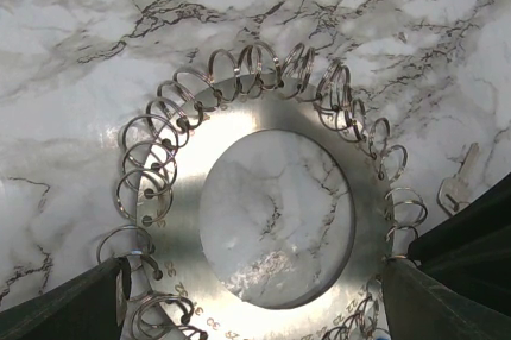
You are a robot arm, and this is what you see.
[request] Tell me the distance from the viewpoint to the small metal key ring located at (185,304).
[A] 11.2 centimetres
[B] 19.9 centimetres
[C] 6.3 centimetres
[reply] [B] 19.9 centimetres
